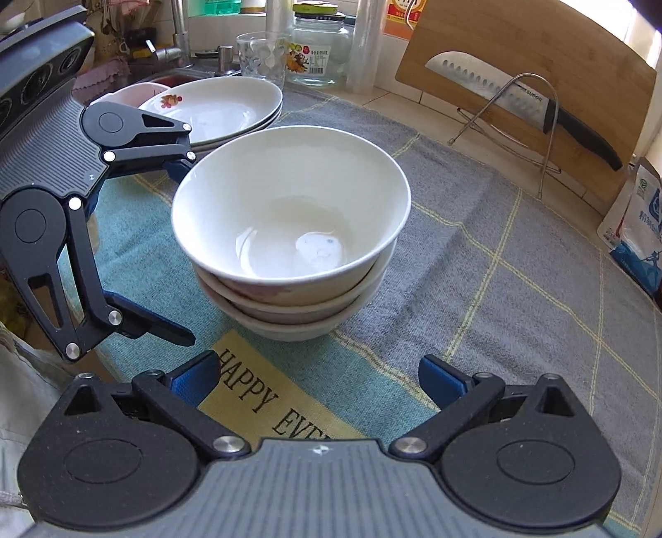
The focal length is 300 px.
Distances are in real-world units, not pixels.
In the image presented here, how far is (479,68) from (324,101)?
23.4 centimetres

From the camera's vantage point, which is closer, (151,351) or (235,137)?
(151,351)

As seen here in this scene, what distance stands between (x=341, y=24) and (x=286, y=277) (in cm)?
47.0

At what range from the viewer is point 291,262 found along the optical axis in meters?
0.169

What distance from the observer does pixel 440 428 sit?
0.061m

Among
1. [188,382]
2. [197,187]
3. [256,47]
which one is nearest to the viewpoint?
[188,382]

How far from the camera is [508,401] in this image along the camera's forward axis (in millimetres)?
74

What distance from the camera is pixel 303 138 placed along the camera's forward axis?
0.558 ft

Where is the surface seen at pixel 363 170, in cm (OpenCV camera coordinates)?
(2.4, -6.3, 16.2)

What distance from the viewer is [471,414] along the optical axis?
2.64 inches

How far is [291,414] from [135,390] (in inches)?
4.27

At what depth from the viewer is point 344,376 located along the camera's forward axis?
0.185 metres

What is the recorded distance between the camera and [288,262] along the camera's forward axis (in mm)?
169

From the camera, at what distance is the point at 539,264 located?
260 mm

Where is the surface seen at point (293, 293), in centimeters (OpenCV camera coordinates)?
(-1.0, 0.4, 11.7)

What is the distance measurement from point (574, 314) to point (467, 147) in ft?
0.897

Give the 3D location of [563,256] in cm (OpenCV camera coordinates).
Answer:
(27.8, -3.1, 27.1)

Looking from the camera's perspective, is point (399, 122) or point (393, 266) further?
point (399, 122)

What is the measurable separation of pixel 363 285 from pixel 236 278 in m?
0.061

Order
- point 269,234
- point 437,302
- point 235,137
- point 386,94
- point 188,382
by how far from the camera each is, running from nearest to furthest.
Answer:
1. point 188,382
2. point 269,234
3. point 437,302
4. point 235,137
5. point 386,94

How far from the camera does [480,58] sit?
11.39 inches

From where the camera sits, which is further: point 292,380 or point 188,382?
point 292,380

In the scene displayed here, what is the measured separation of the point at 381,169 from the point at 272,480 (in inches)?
5.84
